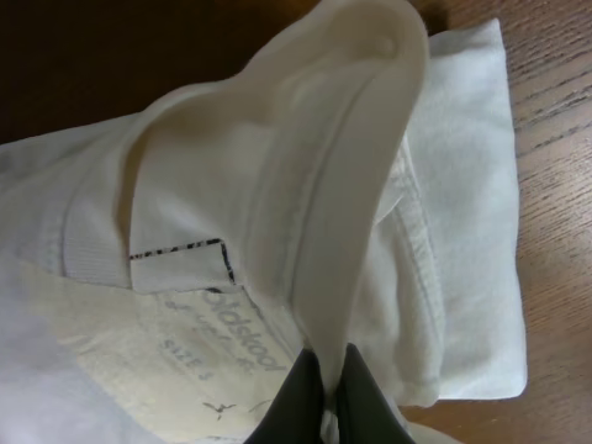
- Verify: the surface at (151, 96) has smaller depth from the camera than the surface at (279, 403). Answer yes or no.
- No
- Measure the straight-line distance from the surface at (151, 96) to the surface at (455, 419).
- About 21.5 cm
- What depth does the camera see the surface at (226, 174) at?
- About 14.7 cm
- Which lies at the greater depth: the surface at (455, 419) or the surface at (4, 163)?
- The surface at (455, 419)
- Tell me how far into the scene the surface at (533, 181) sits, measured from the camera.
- About 15.6 cm
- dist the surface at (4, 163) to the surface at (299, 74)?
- About 11.4 cm
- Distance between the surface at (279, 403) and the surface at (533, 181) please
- About 14.2 cm
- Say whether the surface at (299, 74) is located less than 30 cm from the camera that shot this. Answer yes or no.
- Yes
